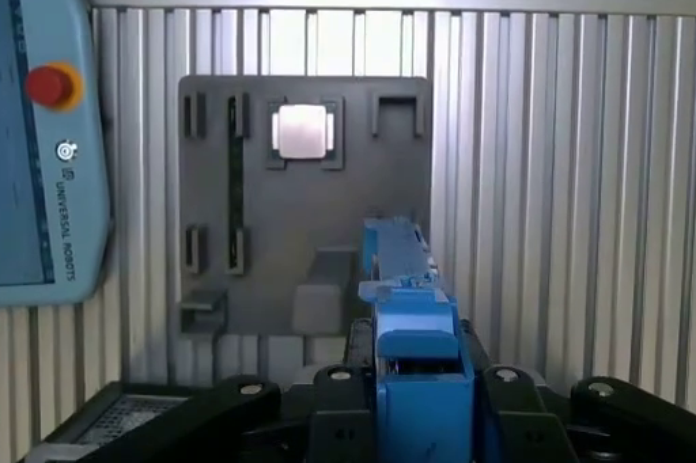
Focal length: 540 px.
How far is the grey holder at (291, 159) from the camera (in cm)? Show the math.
True size ~ 20.3 cm
Edges: (181, 206), (427, 206)
Apparent size = 427 - 181 = 246 px
Depth = focal length * true size / apparent size = 540 * 20.3 / 246 = 44.6 cm
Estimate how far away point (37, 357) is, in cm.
46.4
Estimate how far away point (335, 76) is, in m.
0.44
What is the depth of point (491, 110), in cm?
44.0
